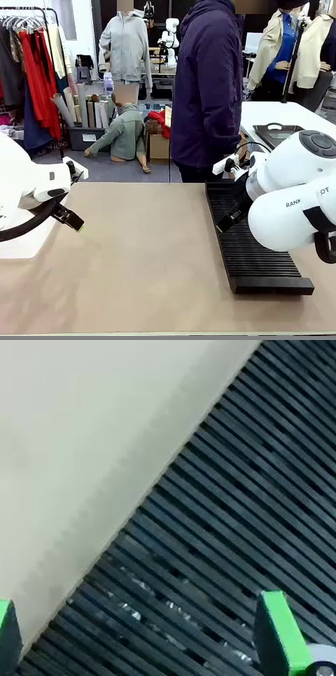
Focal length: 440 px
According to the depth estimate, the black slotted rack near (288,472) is 10.5 inches from the camera.
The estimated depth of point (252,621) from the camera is 9.9 inches.
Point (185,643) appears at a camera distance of 9.5 inches.
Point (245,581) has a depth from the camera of 10.0 inches.
